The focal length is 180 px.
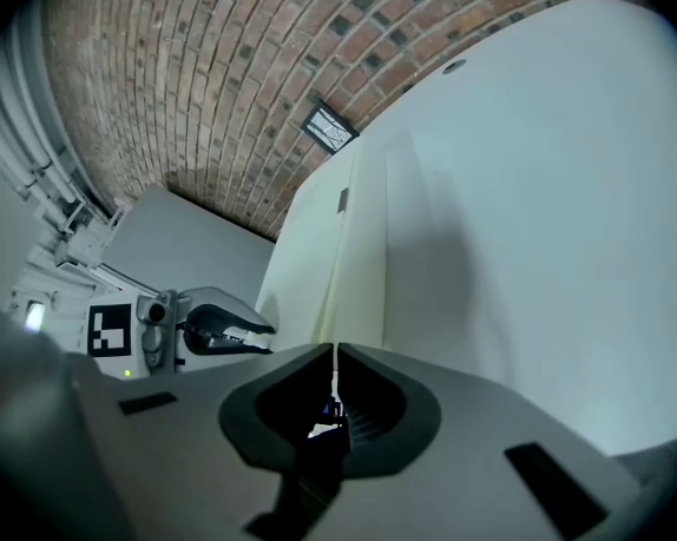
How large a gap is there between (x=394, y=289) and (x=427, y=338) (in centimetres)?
5.8

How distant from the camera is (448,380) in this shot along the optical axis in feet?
0.207

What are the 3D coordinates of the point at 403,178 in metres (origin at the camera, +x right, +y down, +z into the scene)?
(0.090, -0.125, 0.218)

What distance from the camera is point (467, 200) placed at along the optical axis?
0.136 m

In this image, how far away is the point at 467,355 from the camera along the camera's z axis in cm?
10.1

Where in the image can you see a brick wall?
(201, 70)

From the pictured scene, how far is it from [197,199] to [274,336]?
113.2 centimetres

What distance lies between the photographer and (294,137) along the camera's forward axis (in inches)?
19.51

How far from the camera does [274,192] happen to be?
75.0 cm

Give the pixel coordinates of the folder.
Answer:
(362, 262)

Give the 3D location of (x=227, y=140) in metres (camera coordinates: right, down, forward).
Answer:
(-0.421, -0.483, 0.510)

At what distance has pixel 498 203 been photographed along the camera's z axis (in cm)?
11.1

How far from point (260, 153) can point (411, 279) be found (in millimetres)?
703

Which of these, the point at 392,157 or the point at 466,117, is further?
the point at 392,157

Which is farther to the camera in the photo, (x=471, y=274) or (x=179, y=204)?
(x=179, y=204)

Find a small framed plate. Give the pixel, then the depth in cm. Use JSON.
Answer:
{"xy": [327, 129], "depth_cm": 44.1}

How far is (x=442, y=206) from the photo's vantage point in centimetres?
15.7

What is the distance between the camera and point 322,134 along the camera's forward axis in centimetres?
46.1

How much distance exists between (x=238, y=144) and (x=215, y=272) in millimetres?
616

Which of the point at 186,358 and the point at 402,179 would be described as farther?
the point at 402,179
